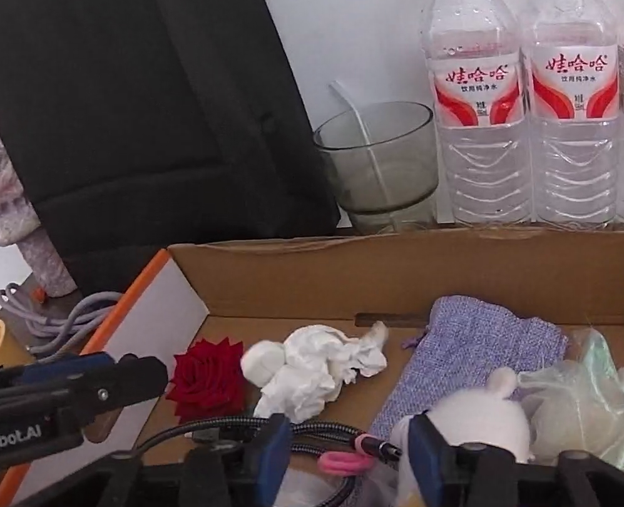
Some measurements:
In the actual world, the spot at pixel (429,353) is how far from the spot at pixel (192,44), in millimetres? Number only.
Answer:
223
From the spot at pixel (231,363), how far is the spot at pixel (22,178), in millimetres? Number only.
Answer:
283
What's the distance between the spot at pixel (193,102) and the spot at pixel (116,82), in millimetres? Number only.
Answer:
65
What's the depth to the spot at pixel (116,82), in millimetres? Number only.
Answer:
273
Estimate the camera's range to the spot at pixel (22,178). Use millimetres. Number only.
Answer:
374
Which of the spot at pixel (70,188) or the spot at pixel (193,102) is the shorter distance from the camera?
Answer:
spot at pixel (193,102)
